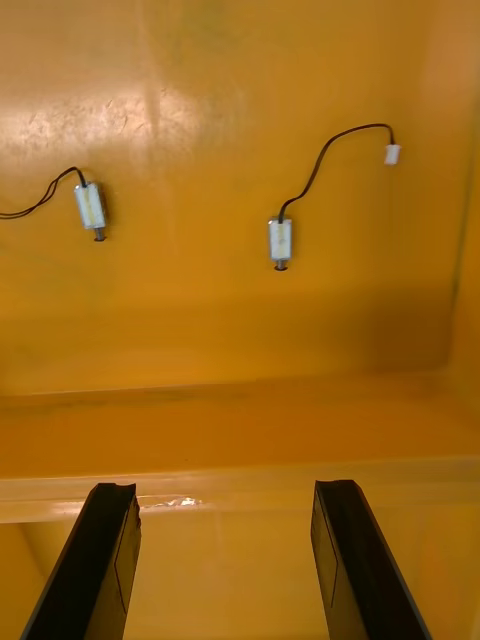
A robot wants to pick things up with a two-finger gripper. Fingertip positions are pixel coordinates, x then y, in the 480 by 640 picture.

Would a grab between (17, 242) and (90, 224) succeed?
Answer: No

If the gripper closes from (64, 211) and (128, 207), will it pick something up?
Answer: Yes

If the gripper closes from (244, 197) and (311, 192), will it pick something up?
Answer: No

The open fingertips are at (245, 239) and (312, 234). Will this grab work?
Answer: Yes

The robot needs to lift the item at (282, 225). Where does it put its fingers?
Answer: [[246, 238], [311, 235]]

